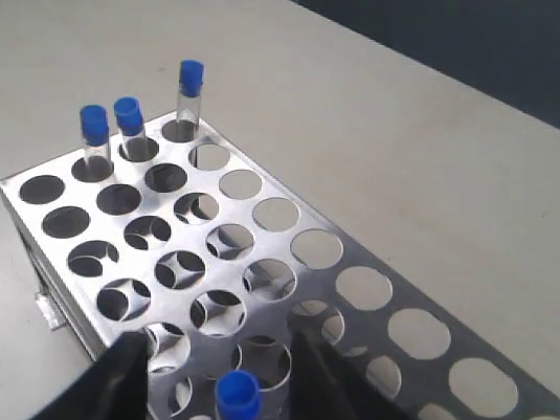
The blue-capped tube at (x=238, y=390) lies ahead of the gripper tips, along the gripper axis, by 0.9 centimetres.
